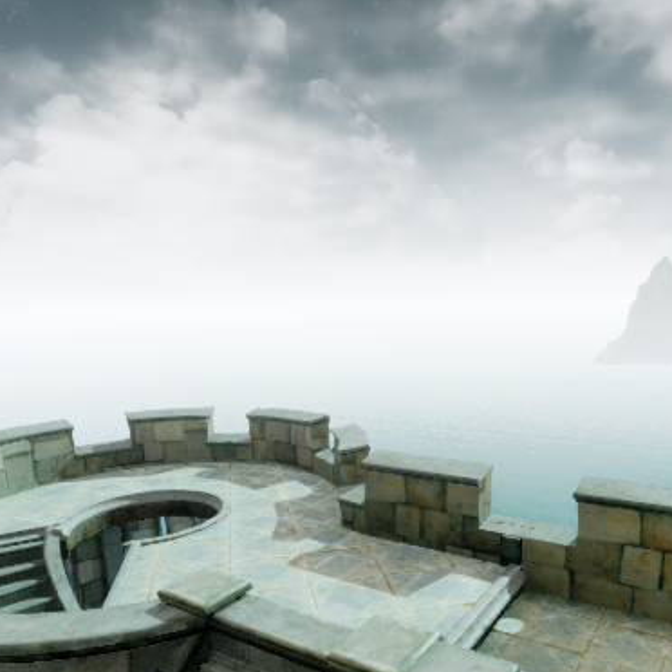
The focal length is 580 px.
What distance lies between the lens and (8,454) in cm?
1445

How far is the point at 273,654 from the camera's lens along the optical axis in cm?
724

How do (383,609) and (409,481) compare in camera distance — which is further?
(409,481)

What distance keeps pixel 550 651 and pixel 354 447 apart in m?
5.63

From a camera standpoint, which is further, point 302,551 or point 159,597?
point 302,551

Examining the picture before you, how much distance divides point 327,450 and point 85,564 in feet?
24.8

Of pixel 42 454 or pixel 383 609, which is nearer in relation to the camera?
pixel 383 609

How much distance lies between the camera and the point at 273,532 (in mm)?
11093

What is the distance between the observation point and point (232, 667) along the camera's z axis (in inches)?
300

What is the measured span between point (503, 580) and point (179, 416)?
36.2ft

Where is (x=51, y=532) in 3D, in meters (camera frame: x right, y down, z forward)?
(-5.79, 4.14, 11.73)

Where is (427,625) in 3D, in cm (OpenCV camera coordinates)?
(126, 403, 732)

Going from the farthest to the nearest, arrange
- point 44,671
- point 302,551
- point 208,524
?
1. point 208,524
2. point 302,551
3. point 44,671

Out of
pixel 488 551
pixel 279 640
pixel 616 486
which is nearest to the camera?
pixel 279 640

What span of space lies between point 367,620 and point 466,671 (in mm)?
1941

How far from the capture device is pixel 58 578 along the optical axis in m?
11.1

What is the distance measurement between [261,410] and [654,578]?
11317 millimetres

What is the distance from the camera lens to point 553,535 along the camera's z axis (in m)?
8.75

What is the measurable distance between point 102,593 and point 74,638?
9.89m

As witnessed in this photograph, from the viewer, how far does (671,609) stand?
24.7 ft

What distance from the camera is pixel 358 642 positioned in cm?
654

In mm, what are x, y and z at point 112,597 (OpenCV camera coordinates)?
(-3386, 4058, 8512)

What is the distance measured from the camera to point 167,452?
55.0 feet
